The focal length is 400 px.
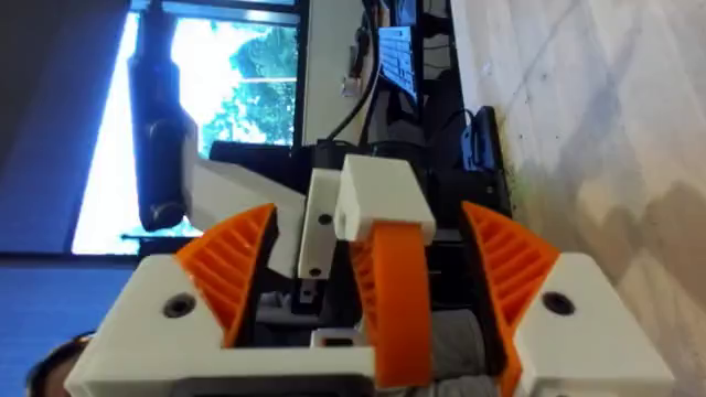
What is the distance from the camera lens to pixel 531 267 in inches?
5.08

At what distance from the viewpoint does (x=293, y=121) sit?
2866mm

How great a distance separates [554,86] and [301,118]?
258.6cm

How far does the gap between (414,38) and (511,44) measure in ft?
1.328

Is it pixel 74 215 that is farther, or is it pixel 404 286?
pixel 74 215

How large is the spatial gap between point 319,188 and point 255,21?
322.8 centimetres

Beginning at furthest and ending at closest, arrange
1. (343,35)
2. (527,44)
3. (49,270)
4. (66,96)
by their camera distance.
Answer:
(343,35) > (66,96) > (49,270) > (527,44)

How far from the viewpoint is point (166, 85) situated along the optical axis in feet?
0.788

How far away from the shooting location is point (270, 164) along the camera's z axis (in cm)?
29.5

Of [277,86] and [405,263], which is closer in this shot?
[405,263]

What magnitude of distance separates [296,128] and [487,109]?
2481 millimetres

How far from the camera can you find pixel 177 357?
98 mm

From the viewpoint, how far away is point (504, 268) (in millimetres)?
131

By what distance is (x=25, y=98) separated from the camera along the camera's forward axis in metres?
2.294

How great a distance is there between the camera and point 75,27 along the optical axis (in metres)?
2.581

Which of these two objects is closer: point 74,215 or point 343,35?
point 74,215

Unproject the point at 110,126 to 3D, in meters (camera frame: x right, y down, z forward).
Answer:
(-1.513, -0.409, 2.470)

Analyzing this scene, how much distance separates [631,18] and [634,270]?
0.157m

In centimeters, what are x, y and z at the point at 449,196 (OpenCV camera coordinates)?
(8.7, 0.4, 38.4)

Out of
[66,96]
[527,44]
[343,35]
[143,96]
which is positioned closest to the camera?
[143,96]

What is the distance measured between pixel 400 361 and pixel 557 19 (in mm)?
313

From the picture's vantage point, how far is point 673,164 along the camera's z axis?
8.62 inches

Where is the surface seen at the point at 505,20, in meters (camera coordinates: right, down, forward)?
(0.153, -0.179, 0.418)
